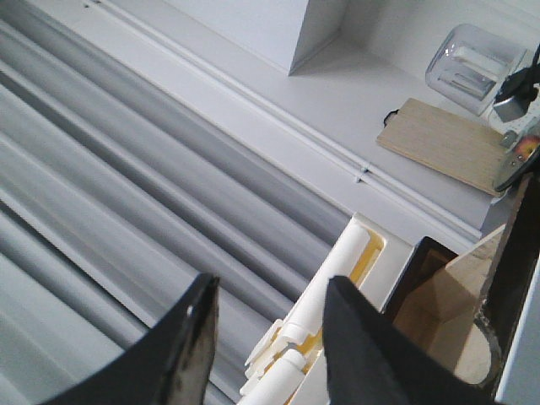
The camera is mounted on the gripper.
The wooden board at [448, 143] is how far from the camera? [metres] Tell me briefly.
1.30 meters from the camera.

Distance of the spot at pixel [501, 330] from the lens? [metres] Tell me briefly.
The spot at pixel [501, 330] sits about 0.24 meters away.

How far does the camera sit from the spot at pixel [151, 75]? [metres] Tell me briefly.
Somewhere near 1.27 meters.

